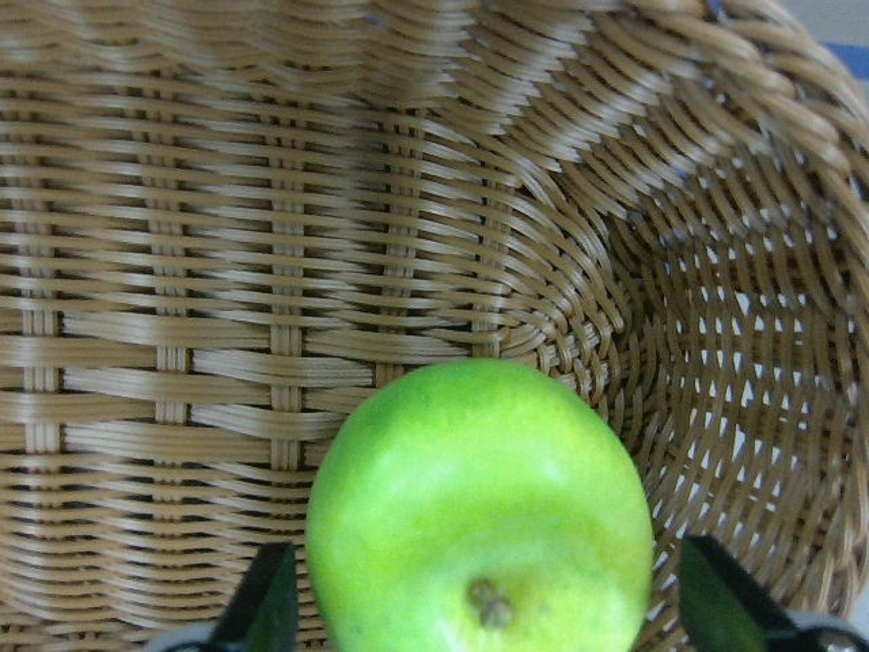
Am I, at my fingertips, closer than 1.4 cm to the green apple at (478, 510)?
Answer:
no
